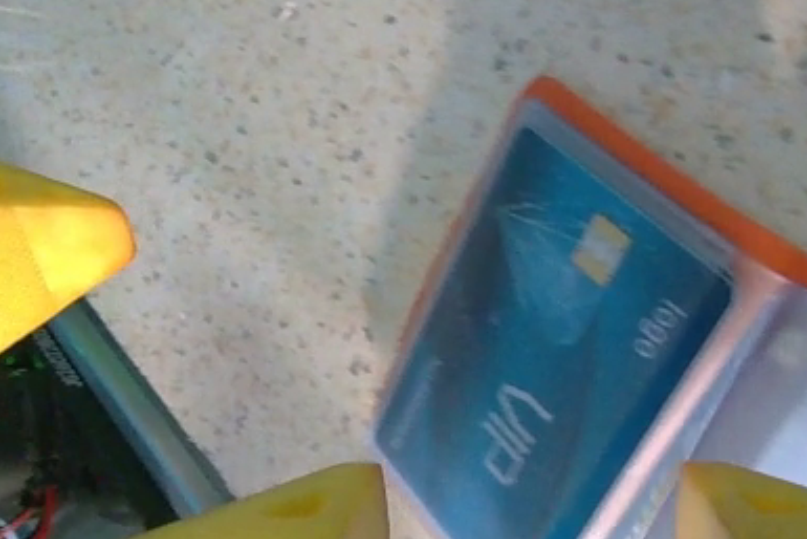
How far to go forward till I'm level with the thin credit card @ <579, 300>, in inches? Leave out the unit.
2.4
